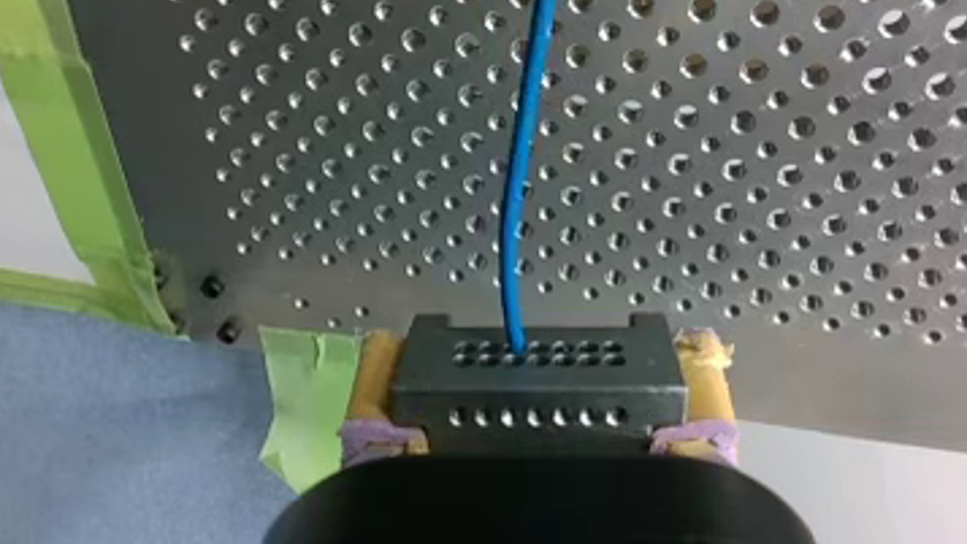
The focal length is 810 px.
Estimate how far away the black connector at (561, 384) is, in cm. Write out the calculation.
True size ≈ 3.9 cm
Opposite edges: (394, 384), (683, 384)
Size in pixels = 683 - 394 = 289 px
Depth = focal length × true size / size in pixels = 810 × 3.9 / 289 = 10.9 cm
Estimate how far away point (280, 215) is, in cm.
36.3
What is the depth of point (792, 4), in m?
0.264
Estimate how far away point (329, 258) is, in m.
0.372
